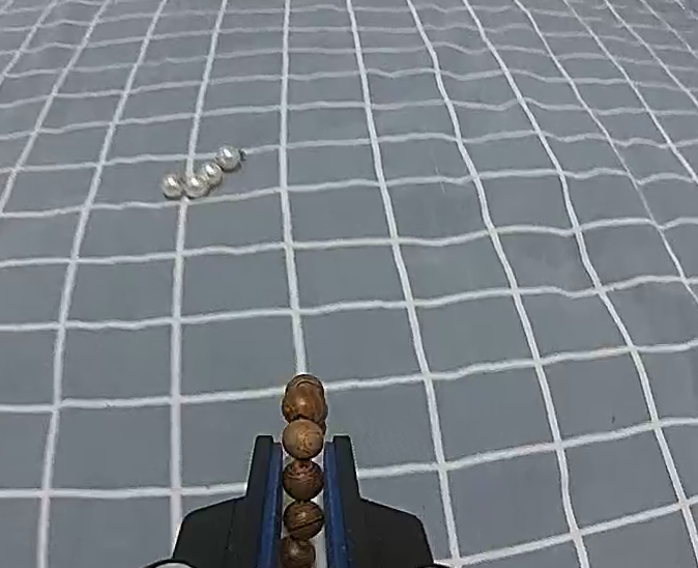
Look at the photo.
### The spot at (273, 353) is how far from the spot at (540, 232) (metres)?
About 0.143 metres.

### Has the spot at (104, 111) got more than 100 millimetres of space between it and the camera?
Yep.

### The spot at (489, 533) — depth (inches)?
About 8.4 inches.

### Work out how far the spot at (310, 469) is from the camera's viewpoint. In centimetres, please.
About 11.5 centimetres.

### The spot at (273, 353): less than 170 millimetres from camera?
Nope.

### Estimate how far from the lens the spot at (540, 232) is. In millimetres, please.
About 301 millimetres.

